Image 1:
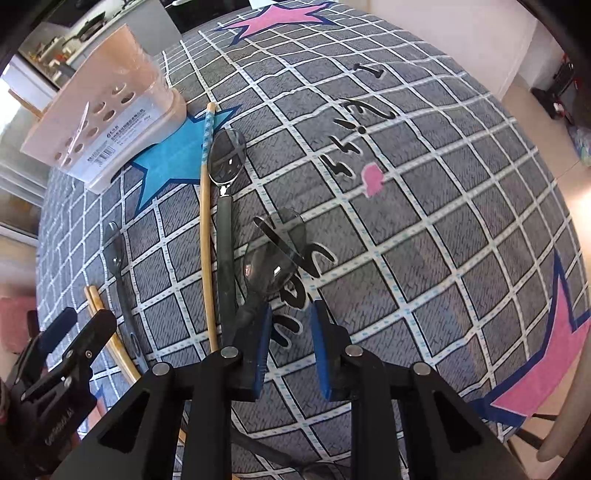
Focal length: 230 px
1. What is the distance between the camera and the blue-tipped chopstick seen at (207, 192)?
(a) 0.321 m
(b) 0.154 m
(b) 0.154 m
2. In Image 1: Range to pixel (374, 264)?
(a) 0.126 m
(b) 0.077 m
(a) 0.126 m
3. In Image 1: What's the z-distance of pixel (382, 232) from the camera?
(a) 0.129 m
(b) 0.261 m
(a) 0.129 m
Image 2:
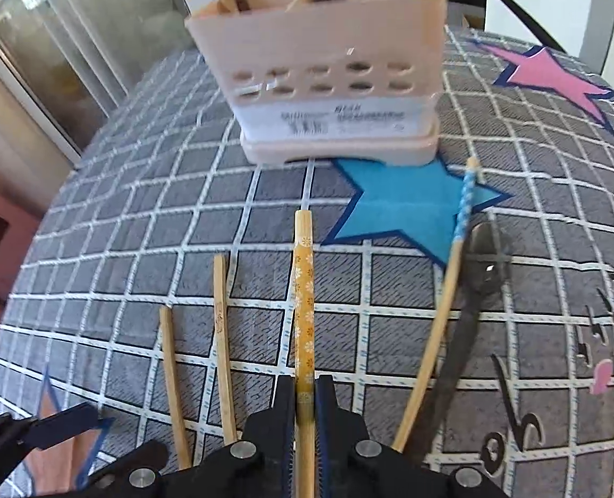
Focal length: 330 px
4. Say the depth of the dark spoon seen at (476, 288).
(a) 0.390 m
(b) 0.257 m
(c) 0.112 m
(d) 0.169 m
(d) 0.169 m
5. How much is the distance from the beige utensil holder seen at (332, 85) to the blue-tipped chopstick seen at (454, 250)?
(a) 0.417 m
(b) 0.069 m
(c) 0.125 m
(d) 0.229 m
(c) 0.125 m
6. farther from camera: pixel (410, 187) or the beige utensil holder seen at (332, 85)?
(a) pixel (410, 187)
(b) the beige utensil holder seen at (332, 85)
(a) pixel (410, 187)
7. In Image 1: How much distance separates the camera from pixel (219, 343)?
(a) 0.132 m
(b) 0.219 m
(a) 0.132 m
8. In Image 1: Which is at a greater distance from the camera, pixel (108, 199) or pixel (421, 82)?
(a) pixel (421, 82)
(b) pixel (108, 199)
(b) pixel (108, 199)
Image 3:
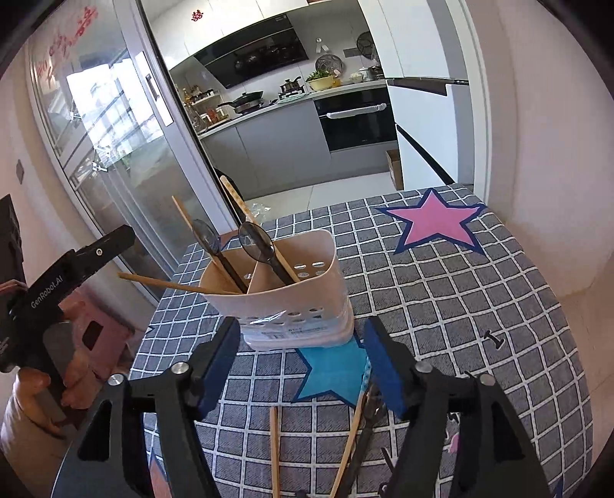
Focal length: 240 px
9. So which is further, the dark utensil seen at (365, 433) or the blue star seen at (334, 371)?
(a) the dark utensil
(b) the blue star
(b) the blue star
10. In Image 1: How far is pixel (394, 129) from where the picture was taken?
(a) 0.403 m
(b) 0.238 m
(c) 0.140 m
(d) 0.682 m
(c) 0.140 m
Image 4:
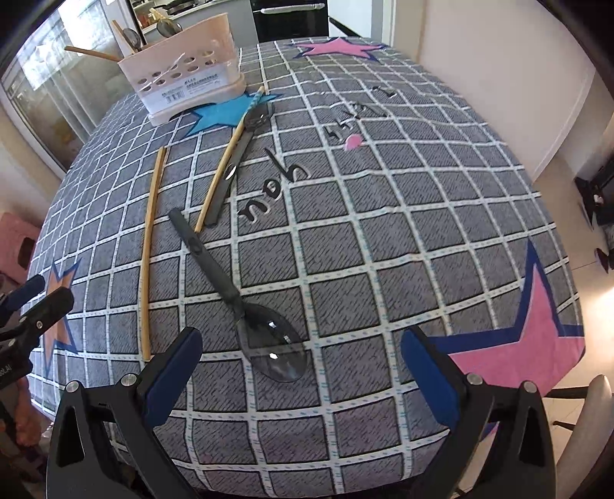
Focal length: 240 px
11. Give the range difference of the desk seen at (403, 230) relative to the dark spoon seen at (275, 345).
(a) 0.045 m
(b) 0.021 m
(b) 0.021 m
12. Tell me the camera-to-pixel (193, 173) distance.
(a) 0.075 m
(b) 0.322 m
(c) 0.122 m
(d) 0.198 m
(d) 0.198 m
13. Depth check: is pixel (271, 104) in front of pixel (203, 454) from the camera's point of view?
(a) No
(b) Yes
(a) No
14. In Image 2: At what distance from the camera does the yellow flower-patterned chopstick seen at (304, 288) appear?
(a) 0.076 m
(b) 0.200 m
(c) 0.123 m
(c) 0.123 m
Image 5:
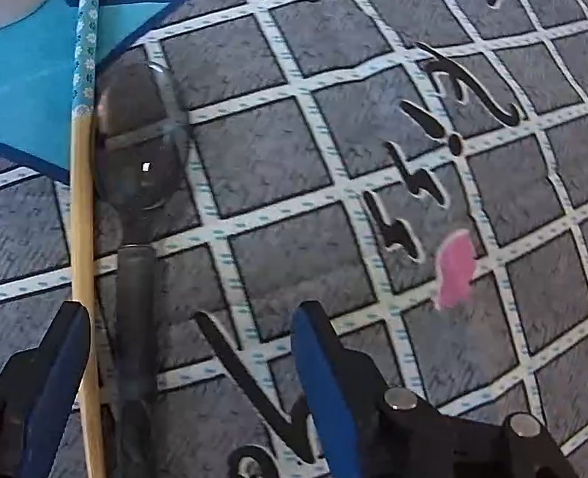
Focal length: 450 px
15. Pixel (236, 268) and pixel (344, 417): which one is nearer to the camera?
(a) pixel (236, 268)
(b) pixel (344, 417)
(b) pixel (344, 417)
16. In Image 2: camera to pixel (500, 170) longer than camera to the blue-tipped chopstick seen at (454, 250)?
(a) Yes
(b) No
(a) Yes
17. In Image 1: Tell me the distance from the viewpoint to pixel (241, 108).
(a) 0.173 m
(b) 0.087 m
(a) 0.173 m
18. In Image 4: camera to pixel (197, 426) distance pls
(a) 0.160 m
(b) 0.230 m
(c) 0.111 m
(c) 0.111 m
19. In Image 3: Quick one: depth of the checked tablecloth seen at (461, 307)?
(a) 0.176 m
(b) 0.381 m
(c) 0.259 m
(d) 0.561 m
(c) 0.259 m
